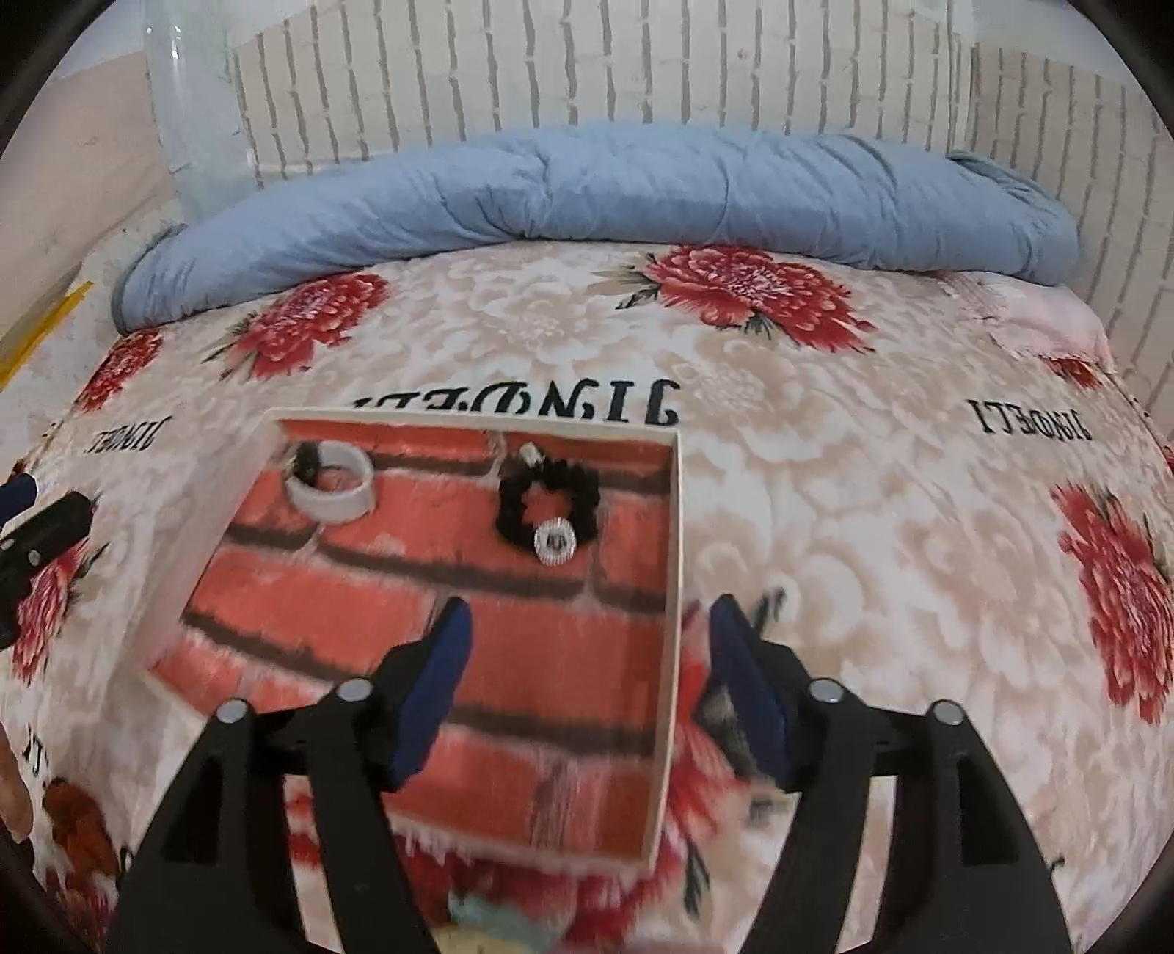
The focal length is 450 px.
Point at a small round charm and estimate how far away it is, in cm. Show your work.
Location: (552, 534)
Edge pixels: (555, 519), (555, 565)
Size in pixels = 565 - 519 = 46 px
True size ≈ 2.6 cm
Depth = focal length * true size / size in pixels = 450 * 2.6 / 46 = 25.4 cm
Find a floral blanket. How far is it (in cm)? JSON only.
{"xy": [939, 511], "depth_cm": 25.3}
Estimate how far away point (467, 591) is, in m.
0.241
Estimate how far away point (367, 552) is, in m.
0.257
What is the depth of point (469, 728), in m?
0.191
